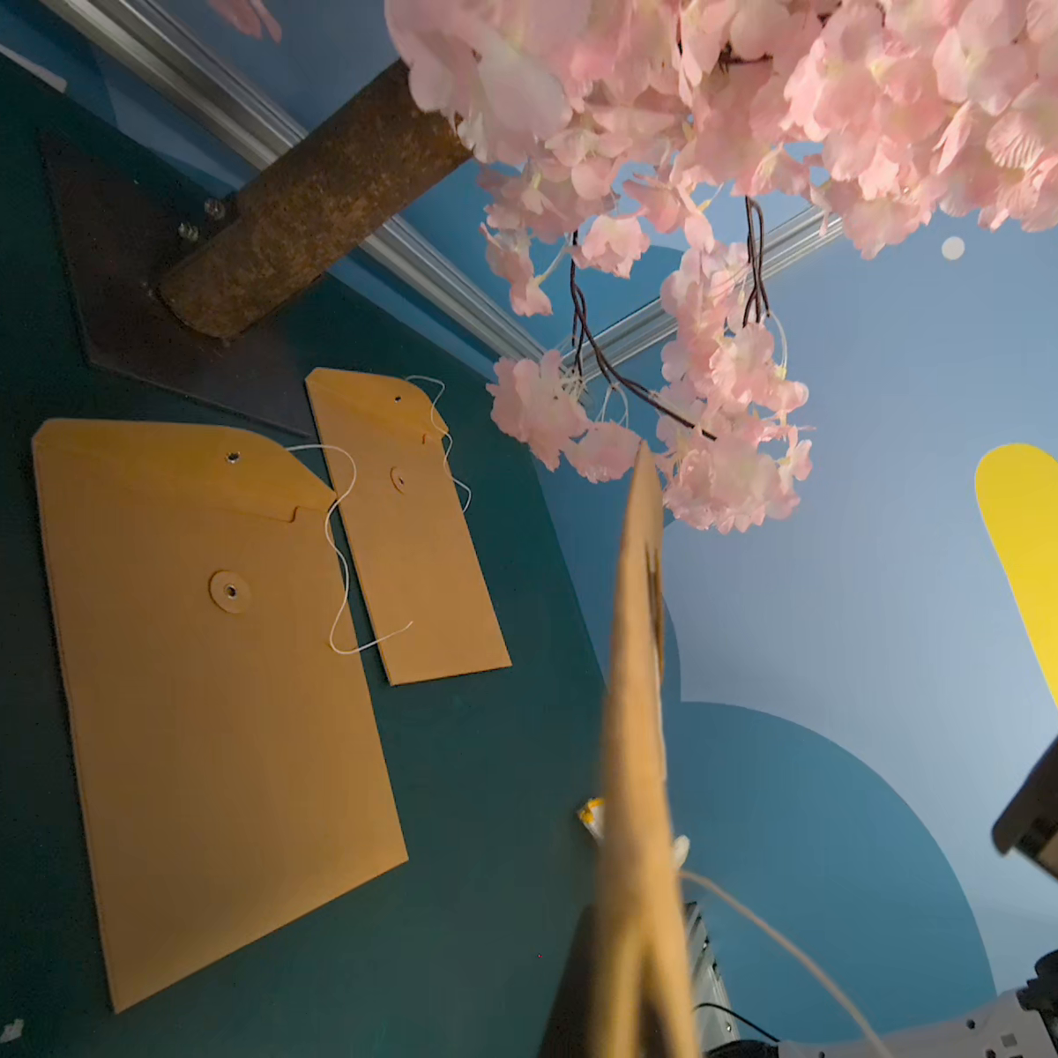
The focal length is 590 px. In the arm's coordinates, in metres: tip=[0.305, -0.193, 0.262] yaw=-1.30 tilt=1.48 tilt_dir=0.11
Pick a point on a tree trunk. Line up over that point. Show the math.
Tree trunk: pixel (301, 220)
Where the gripper would land: left of the picture
Gap right in the picture ≈ -0.123 m (measured in the arm's xy plane; from this camera angle, the point appears right of the landing spot)
Gap up in the picture ≈ 0.325 m
Picture right, in the arm's axes = (cos(yaw), sin(yaw)) = (cos(-1.30), sin(-1.30)) = (0.267, -0.964)
Picture up, in the arm's axes = (-sin(yaw), cos(yaw)) = (0.964, 0.267)
Move = gap right × picture right + gap up × picture up = -0.123 × (0.267, -0.964) + 0.325 × (0.964, 0.267) = (0.280, 0.205) m
Target = tip + move = (0.305, -0.193) + (0.280, 0.205) = (0.585, 0.012) m
Distance to move = √(0.280² + 0.205²) = 0.347 m
Lined up before moving (within 0.02 m)? 0.347 ≥ 0.02, so no
